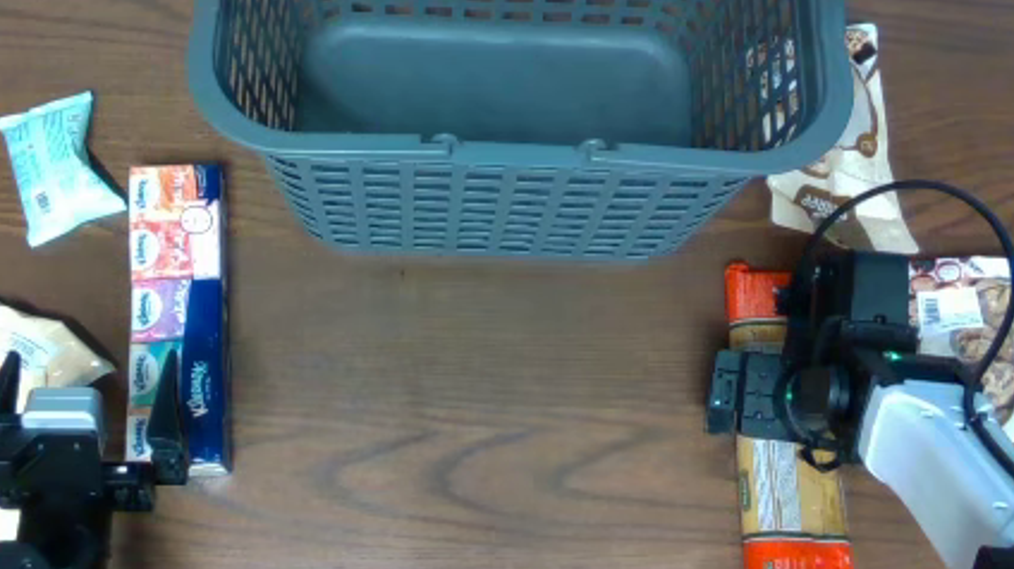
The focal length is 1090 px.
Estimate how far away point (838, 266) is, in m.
0.739
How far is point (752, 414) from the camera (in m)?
0.829
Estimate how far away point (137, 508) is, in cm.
73.3
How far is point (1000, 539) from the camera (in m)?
0.482
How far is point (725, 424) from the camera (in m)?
0.855
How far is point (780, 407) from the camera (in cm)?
81.4
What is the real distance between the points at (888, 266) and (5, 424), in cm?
59.5
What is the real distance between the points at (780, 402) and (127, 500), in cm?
47.3
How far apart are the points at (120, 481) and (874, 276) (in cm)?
50.2
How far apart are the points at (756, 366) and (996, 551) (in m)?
0.377
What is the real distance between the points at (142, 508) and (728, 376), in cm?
45.1
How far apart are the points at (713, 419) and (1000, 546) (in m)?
0.392
